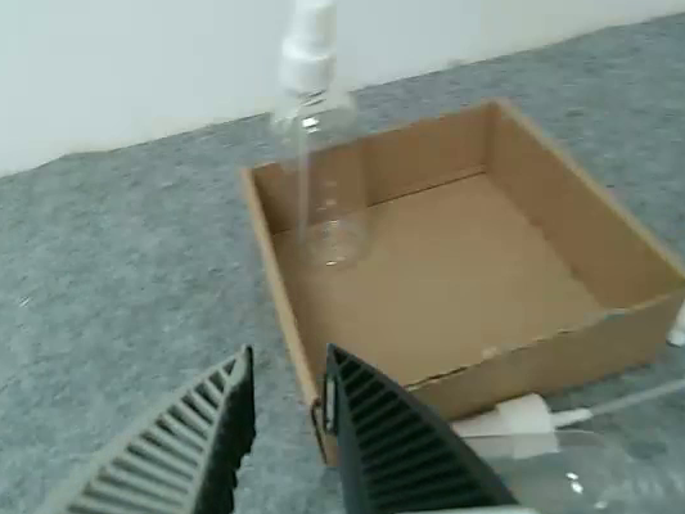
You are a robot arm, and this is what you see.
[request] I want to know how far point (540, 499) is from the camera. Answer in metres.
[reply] Roughly 0.211 metres.
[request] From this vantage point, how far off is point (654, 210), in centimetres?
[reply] Roughly 30.3 centimetres.
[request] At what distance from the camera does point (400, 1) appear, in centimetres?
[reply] Roughly 42.3 centimetres.
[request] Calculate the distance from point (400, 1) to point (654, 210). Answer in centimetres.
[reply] Roughly 23.1 centimetres.
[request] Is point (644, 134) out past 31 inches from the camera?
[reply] No.
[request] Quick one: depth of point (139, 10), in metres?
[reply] Roughly 0.395 metres.
